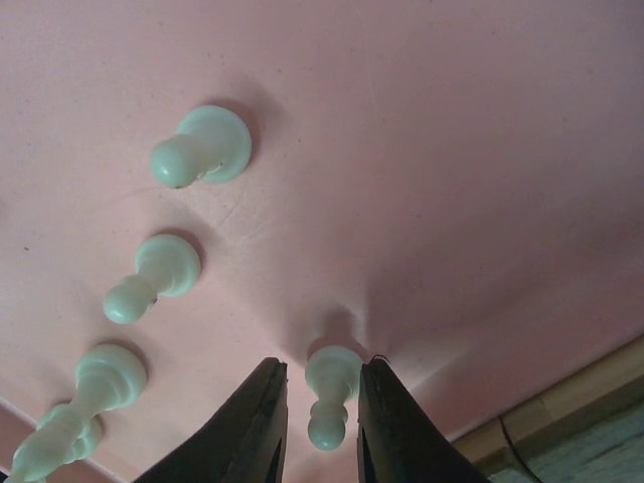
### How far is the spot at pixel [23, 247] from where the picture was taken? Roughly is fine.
about 0.10m

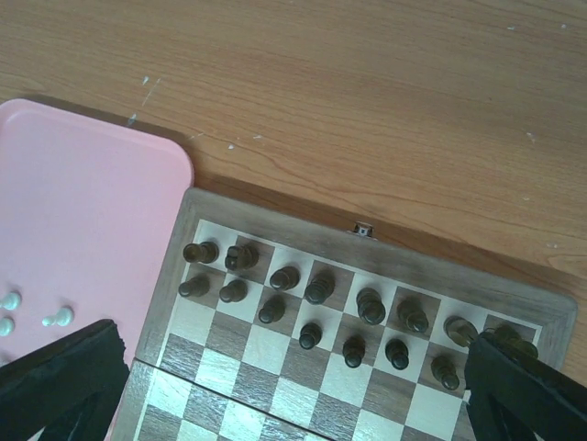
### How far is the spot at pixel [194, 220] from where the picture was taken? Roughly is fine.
about 0.28m

